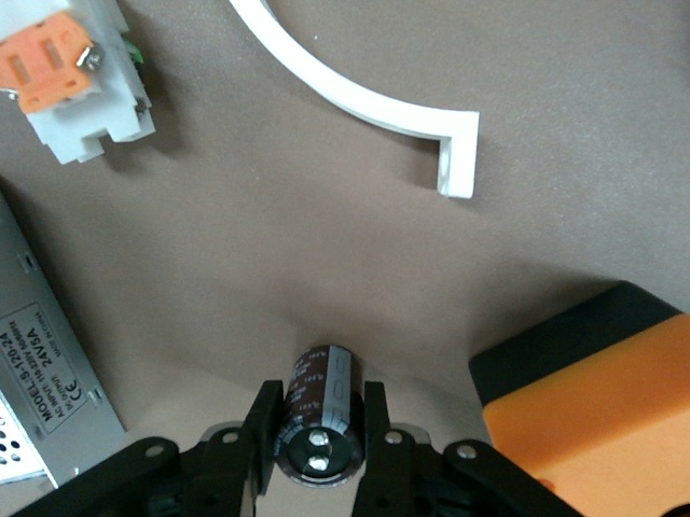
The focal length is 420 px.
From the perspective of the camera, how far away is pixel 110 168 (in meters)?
0.159

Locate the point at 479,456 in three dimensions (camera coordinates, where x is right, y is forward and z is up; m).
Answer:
(0.034, 0.107, -0.050)

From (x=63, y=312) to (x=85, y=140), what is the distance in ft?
0.266

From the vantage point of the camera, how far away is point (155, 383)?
0.186 meters

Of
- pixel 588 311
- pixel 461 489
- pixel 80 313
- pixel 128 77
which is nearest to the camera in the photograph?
pixel 461 489

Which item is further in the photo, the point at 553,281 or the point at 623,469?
the point at 553,281

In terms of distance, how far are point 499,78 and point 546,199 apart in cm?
4.6

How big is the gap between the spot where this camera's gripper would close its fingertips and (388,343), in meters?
0.041

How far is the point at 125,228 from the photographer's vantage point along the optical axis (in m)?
0.166

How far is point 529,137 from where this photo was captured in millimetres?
144

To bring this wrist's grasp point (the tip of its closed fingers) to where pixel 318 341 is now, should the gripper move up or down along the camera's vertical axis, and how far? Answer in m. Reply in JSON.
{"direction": "up", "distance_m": 0.029}

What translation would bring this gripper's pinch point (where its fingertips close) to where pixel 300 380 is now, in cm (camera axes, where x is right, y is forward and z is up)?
(-0.7, -1.1, 1.9)

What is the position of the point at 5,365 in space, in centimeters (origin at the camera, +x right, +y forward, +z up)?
(-12.2, 14.8, -3.7)

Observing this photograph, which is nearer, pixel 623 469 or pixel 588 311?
pixel 623 469

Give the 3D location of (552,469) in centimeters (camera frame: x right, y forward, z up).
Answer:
(5.5, 11.1, -5.5)

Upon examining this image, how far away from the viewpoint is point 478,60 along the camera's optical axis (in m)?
0.139

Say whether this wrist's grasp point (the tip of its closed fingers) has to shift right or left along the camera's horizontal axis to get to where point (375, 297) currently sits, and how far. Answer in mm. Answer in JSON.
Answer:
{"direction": "right", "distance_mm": 21}

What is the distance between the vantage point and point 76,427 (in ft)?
0.553

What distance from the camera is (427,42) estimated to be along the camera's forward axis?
0.453ft

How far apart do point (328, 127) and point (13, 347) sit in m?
0.140

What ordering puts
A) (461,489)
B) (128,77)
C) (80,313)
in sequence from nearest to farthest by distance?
(461,489), (128,77), (80,313)

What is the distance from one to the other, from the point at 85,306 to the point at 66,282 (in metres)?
0.012

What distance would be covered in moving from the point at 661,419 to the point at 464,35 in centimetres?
12.6

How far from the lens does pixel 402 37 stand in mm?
138

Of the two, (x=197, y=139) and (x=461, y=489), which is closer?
(x=461, y=489)

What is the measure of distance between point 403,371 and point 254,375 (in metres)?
0.064

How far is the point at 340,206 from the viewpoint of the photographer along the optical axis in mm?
157
